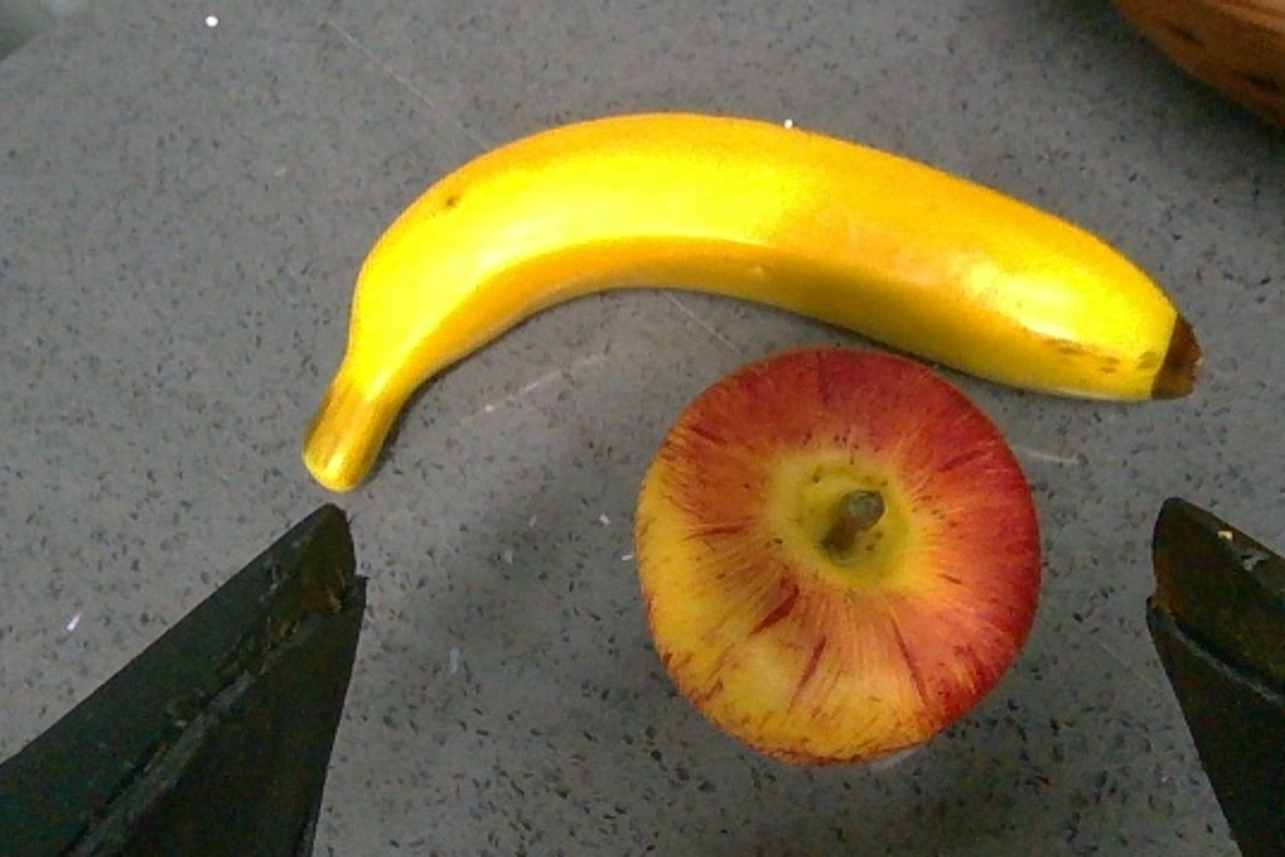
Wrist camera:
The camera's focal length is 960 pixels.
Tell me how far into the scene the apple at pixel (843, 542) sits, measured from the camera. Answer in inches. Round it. 6 in.
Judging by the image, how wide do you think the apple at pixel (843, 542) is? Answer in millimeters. 62 mm.
